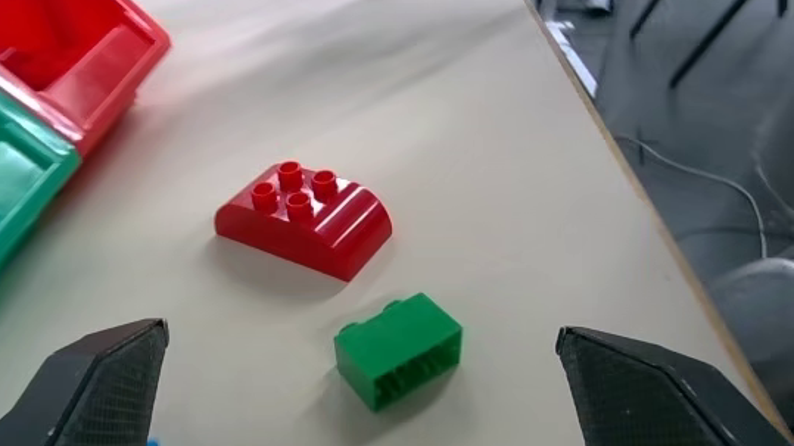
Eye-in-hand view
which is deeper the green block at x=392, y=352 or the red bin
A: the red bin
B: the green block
A
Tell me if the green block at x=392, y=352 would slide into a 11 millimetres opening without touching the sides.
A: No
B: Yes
A
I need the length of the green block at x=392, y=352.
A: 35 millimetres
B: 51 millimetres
A
